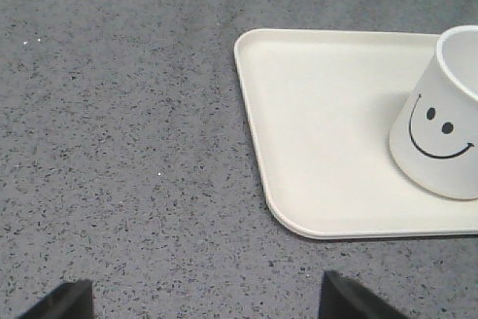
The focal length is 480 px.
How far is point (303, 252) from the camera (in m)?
0.311
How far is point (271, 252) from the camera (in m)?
0.308
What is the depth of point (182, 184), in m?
0.333
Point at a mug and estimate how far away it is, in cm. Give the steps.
Pixel: (453, 133)
Edge pixels: (452, 28), (452, 197)
Size in the image = 197 - 28 = 169 px
Real size ≈ 11.5 cm
Depth = focal length × real size / size in the image = 480 × 11.5 / 169 = 32.7 cm
